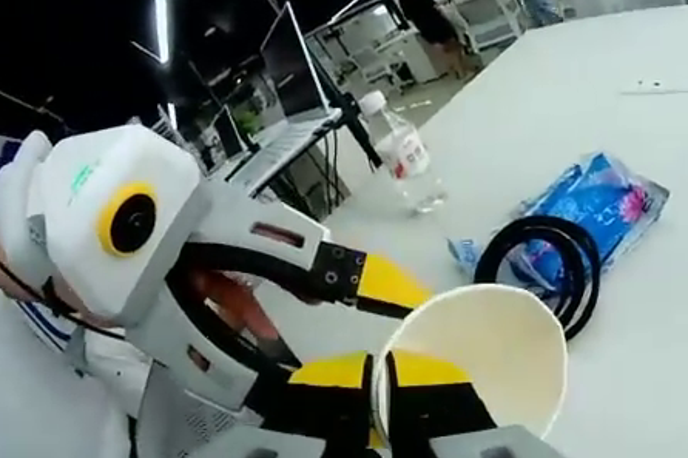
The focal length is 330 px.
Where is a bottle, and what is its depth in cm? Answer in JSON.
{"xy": [397, 141], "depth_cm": 39.8}
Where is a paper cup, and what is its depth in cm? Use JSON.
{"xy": [494, 330], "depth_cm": 10.9}
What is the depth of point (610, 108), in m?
0.382
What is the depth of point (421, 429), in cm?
6.1
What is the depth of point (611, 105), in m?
0.383
